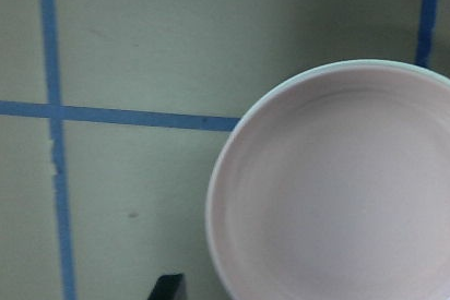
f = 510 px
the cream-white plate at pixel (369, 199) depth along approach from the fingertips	18 cm
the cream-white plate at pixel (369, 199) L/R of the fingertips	Right
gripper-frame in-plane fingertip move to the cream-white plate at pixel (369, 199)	3 cm right, then 3 cm down
